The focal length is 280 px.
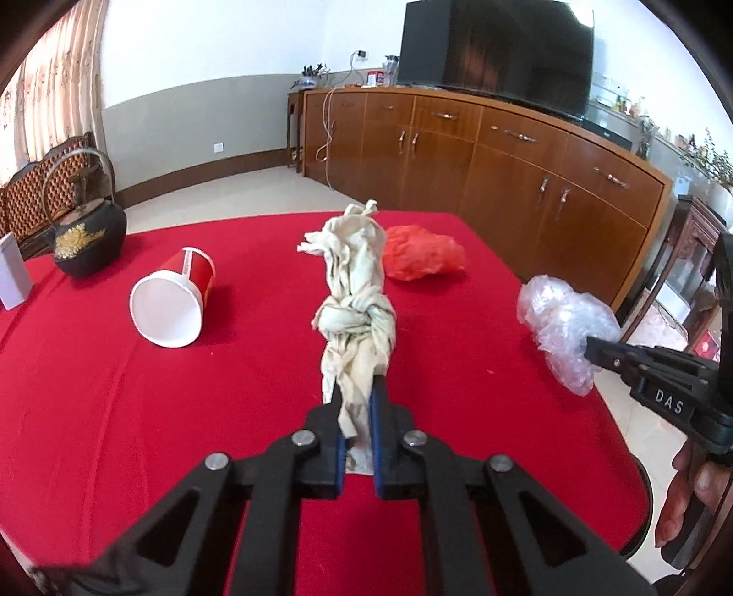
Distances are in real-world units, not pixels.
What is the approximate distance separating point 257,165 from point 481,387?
285.5 cm

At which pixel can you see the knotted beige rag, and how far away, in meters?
(358, 293), 0.138 meters

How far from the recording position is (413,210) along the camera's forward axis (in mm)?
1441

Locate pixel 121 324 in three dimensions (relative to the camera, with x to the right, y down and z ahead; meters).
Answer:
(-0.265, 0.012, 0.231)

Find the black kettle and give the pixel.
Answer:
(87, 236)

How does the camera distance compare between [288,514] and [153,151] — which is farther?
[153,151]

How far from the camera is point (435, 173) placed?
121.6 centimetres

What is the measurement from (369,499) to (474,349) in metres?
0.16

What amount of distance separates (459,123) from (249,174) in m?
2.05

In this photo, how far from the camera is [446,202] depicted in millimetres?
1249

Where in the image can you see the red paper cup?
(171, 302)

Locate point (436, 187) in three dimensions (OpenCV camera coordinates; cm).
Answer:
(38.8, -62.3, 125.4)

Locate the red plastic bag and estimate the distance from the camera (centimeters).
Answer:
(423, 258), 29.1 centimeters

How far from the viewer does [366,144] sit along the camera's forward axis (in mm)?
1494

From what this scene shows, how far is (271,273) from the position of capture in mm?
309

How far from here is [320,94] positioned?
1.60 meters

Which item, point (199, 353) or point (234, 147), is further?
point (234, 147)

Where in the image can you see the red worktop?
(114, 412)

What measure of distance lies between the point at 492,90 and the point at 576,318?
1.48 metres

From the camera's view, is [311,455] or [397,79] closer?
[311,455]

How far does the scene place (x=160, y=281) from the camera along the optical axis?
0.613 feet

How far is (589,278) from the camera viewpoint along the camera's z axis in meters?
0.80
